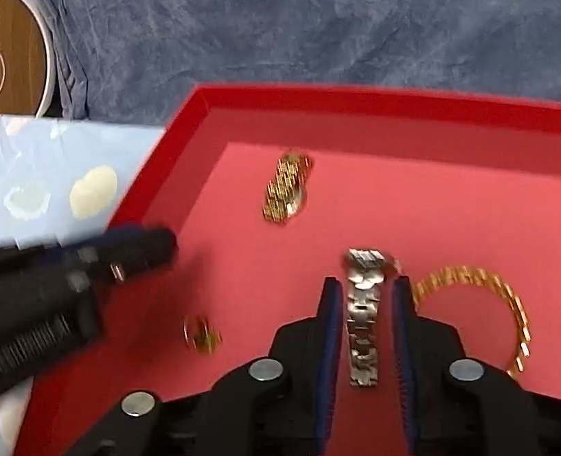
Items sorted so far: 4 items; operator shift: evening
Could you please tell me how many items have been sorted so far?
4 items
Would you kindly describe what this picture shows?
A black gripper reaches over a red tray holding a silver watch, a round gold bracelet and other small gold-coloured items, with blue fabric behind it.
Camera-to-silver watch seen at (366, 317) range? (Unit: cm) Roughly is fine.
17cm.
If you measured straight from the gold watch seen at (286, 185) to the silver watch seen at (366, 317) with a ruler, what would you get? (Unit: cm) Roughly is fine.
8cm.
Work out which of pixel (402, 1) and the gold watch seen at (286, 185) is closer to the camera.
The gold watch seen at (286, 185).
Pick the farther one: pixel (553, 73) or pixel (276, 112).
Pixel (553, 73).
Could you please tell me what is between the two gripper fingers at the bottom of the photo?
A silver metal-link watch
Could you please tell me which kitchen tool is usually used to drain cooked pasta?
A colander
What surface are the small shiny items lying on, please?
A red tray
